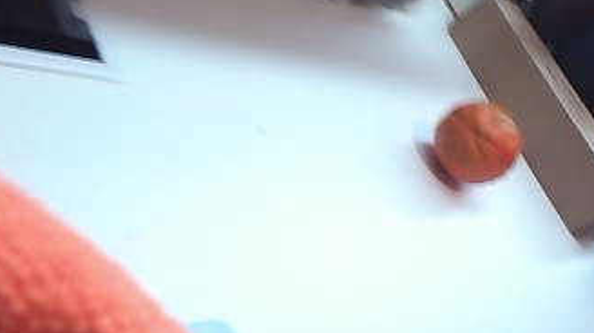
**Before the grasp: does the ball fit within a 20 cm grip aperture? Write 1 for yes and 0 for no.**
1

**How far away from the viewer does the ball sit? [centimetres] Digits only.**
71.2

